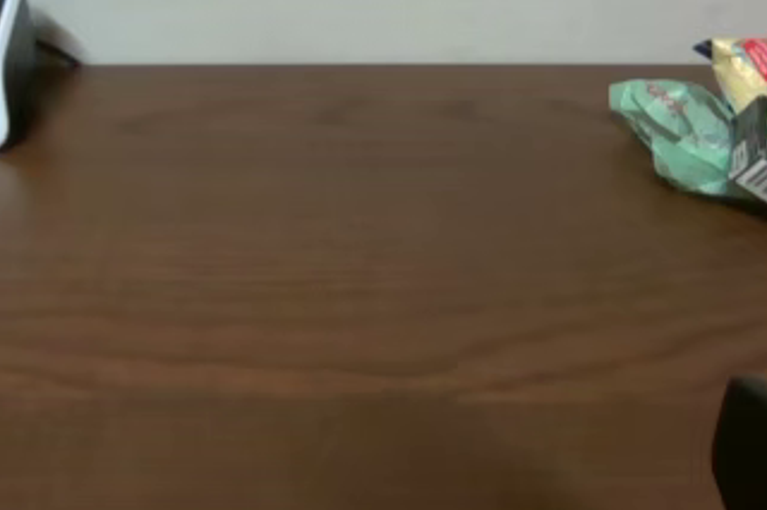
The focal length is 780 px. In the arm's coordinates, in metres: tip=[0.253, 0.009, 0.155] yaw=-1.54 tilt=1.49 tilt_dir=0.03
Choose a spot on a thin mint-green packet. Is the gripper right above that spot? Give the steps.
Thin mint-green packet: pixel (674, 113)
Where the gripper would land: below the image
Error right in the image ≈ 0.224 m
Error up in the image ≈ 0.364 m
Image right, in the arm's axes = (cos(yaw), sin(yaw)) = (cos(-1.54), sin(-1.54)) = (0.031, -1.000)
Image up, in the arm's axes = (-sin(yaw), cos(yaw)) = (1.000, 0.031)
Move = error right · image right + error up · image up = 0.224 · (0.031, -1.000) + 0.364 · (1.000, 0.031) = (0.371, -0.213) m
Target = tip + move = (0.253, 0.009) + (0.371, -0.213) = (0.624, -0.204) m
Distance to move = √(0.371² + (-0.213)²) = 0.428 m
Lined up (within 0.02 m)? 0.428 ≥ 0.02, so no
